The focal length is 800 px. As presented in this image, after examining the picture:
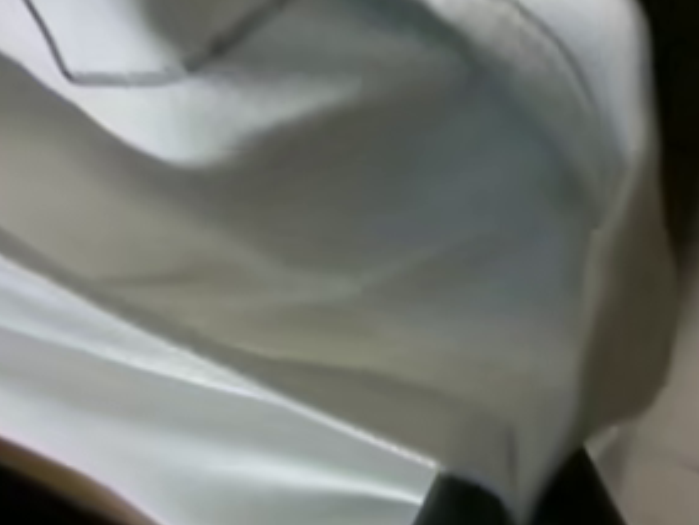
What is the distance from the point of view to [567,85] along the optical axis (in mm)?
98

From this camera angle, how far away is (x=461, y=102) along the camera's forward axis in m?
0.11

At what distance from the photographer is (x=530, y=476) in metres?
0.08

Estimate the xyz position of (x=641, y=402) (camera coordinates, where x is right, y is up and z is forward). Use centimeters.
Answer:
(4.9, -2.4, 12.9)

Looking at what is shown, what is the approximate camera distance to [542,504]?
0.237ft

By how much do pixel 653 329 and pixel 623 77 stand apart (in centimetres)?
4.2

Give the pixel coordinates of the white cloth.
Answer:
(348, 250)

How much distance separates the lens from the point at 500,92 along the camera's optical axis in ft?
0.34

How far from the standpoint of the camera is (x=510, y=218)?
11.7 cm

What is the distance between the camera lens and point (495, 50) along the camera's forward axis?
10.1cm

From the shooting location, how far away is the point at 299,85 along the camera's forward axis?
12.0cm

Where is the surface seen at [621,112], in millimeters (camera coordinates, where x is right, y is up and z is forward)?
(34, 19, 96)
